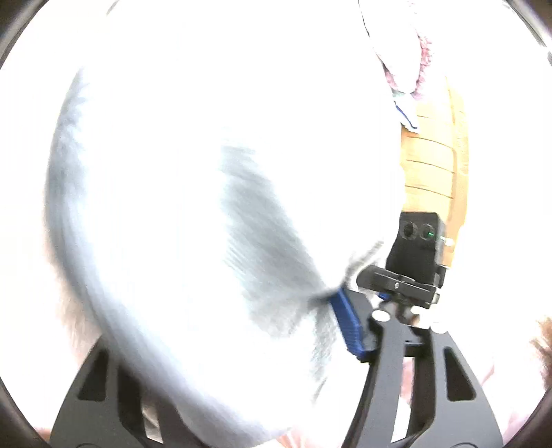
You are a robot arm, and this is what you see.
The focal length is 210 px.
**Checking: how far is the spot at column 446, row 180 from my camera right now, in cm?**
The depth is 106.7 cm.

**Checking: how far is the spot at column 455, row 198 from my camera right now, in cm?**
The depth is 108.2 cm.

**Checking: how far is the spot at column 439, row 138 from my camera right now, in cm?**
The depth is 103.8 cm.

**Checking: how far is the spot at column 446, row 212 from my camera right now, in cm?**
The depth is 108.0 cm.

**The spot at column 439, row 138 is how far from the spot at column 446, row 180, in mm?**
approx 289 mm

